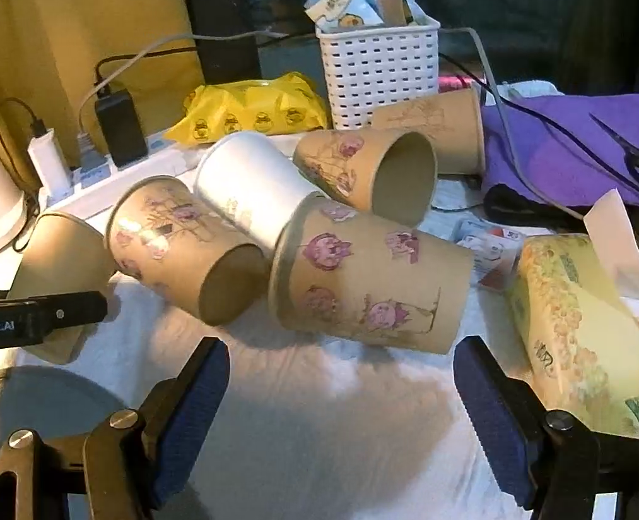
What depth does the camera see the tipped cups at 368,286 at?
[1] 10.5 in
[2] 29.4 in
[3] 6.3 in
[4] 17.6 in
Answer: 3
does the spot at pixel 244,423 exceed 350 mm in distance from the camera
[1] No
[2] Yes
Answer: 1
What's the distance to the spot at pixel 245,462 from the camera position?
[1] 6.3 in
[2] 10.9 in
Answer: 1
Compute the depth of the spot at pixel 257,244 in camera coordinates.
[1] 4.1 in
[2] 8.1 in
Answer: 2
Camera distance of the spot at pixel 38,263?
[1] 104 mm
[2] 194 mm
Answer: 2
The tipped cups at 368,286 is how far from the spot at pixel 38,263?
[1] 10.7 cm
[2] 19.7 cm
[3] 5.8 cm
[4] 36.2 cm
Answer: 2
